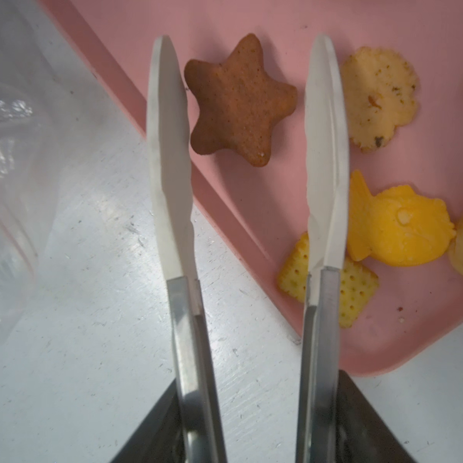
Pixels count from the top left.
**hand left of the pink plastic tray at (457, 155)?**
Yes.

**If the gripper stays where it is, which is farther from its fingertips, the speckled round cookie at (377, 76) or the orange cookie at (244, 102)?**
The speckled round cookie.

**Direction in the image for moving the speckled round cookie at (377, 76) to the pink plastic tray at (457, 155)? Answer up or down.**
Down.

**Assess: does a 200 mm forward motion of the gripper take the fingertips past the pink plastic tray at (457, 155)?**
Yes.

